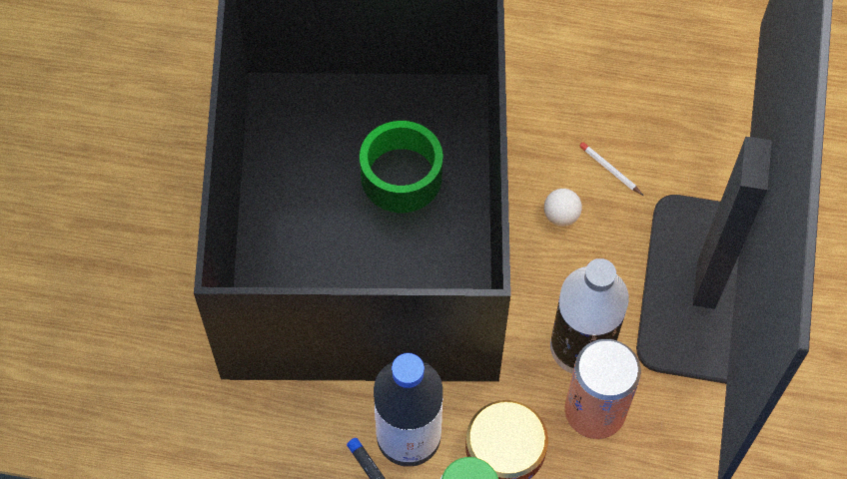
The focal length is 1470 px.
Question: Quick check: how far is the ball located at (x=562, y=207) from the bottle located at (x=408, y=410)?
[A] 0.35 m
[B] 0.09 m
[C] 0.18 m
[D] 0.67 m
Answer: A

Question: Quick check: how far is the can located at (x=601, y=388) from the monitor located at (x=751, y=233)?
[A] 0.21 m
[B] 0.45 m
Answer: A

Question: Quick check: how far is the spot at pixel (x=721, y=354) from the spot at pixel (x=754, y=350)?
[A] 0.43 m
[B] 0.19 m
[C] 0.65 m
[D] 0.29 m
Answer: D

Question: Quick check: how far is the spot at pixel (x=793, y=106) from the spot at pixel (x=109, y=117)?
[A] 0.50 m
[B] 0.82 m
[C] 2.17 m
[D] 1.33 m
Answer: B

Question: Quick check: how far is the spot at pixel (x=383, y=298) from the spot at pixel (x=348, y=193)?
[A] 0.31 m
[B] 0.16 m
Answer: A

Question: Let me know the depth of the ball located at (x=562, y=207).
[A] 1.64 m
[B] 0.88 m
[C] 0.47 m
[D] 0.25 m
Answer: A

